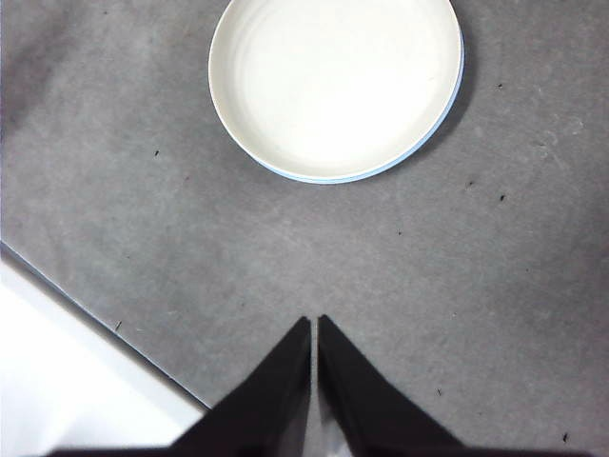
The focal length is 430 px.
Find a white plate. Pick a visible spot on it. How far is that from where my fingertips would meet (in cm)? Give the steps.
Where the fingertips would meet: at (315, 330), depth ≈ 12.3 cm
White plate: at (335, 85), depth ≈ 36.6 cm
Ahead = object depth - fingertip depth = 36.6 - 12.3 = 24.3 cm
Right of the fingertips ≈ 1.9 cm
Down from the fingertips ≈ -15.1 cm
Distance = sqrt(ahead^2 + right^2 + down^2) = sqrt(24.3^2 + 1.9^2 + (-15.1)^2) = 28.7 cm
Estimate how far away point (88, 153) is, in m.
0.419
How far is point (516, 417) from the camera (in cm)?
28.7
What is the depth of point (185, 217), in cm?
37.9
